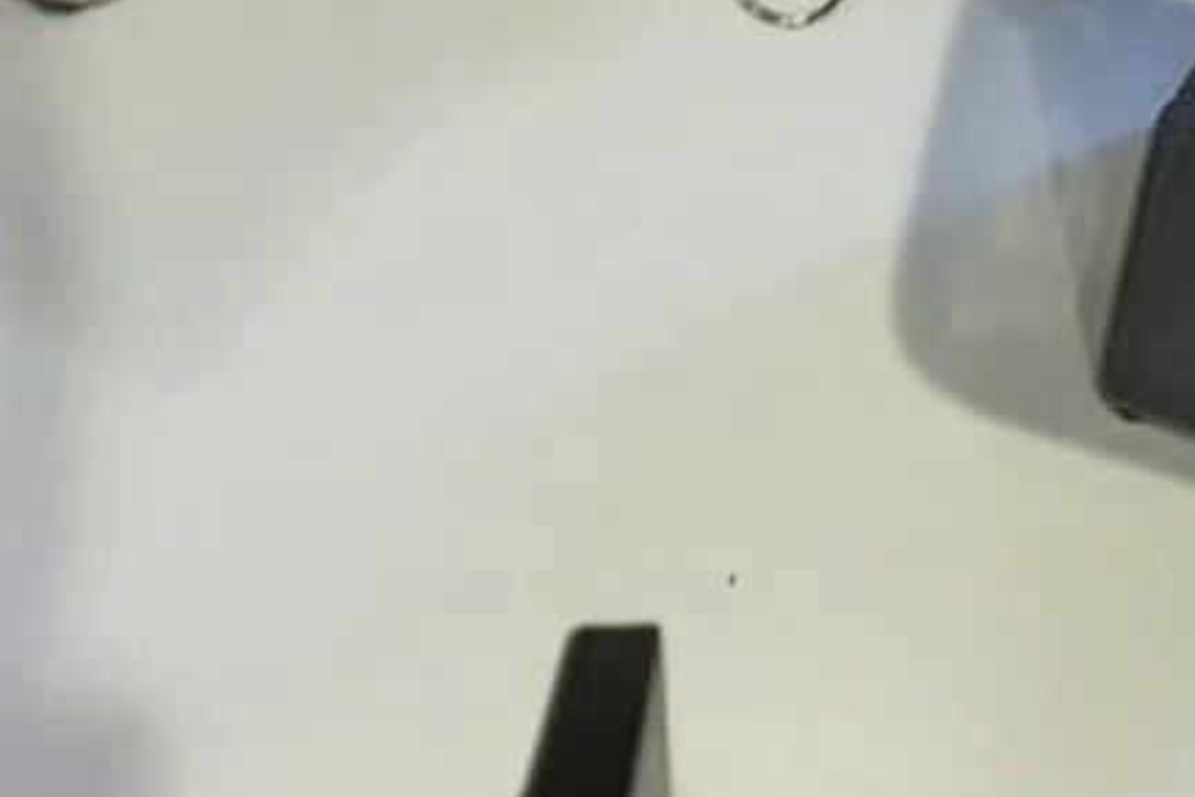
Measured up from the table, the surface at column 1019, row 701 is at 0.0 cm.
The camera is 37.9 cm above the table.
